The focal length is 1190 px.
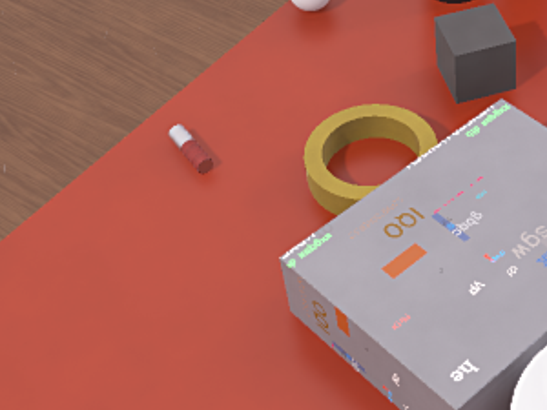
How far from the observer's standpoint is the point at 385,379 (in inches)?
30.62

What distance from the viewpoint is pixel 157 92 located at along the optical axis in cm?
215.0

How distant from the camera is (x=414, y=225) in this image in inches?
31.96

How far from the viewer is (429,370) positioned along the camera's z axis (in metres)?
0.732

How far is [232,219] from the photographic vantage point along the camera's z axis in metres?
0.921

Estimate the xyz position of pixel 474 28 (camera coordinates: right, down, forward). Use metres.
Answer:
(0.163, -0.143, 0.954)

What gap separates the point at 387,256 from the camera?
31.38 inches

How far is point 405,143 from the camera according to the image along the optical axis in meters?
0.948

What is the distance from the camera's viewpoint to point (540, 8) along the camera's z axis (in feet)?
3.417

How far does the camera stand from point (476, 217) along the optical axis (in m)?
0.808
